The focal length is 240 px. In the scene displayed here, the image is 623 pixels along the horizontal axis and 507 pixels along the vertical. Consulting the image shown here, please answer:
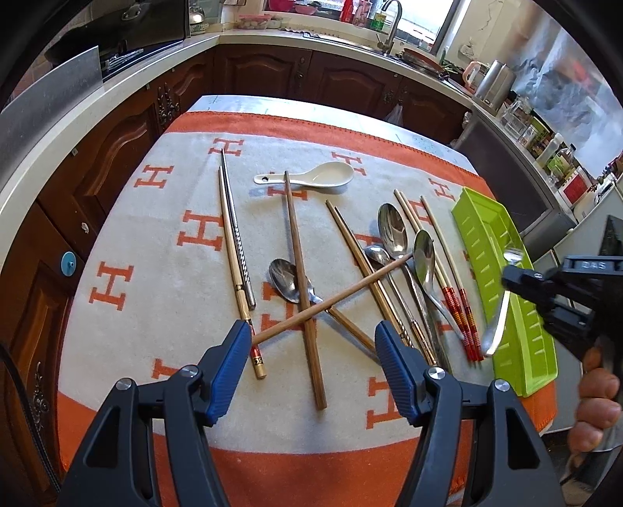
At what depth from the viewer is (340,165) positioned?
288 millimetres

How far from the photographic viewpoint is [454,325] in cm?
21.5

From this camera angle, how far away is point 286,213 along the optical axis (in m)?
0.251

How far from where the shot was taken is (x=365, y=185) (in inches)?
11.99

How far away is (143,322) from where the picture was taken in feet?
0.535

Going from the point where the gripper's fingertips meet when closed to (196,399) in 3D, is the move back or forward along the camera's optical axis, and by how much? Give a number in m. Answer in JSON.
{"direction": "back", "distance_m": 0.066}

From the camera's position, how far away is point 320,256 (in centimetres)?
23.3

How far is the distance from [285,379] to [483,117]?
114.6 cm

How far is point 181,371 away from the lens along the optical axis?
0.072m

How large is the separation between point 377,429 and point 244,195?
26.6 centimetres

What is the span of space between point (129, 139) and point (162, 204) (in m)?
0.290

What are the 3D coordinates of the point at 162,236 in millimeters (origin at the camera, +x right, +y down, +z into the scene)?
(-147, -28, 206)

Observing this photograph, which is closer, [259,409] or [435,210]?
[259,409]

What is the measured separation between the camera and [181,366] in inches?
6.09

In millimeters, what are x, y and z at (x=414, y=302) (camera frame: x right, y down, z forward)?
(108, 39, 228)

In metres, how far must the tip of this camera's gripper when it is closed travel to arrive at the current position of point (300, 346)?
0.063

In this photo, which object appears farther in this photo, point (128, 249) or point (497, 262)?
point (497, 262)

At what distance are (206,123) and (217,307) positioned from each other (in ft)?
1.023

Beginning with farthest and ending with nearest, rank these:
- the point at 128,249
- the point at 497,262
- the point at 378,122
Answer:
the point at 378,122 > the point at 497,262 > the point at 128,249

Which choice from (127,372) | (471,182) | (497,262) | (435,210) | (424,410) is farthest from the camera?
(471,182)

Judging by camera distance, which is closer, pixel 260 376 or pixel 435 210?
pixel 260 376

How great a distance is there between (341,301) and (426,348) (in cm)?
9.7

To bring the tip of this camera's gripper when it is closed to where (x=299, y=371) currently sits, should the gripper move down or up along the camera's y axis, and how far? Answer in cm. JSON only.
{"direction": "down", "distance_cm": 4.9}

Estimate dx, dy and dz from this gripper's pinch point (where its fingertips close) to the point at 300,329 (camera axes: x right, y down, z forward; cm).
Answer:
(-0.7, 1.9, 6.2)

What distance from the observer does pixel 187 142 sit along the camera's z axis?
28.5 cm

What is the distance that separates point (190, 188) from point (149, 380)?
20.6 centimetres

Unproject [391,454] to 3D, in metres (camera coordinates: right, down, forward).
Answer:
(0.069, 0.162, 0.147)
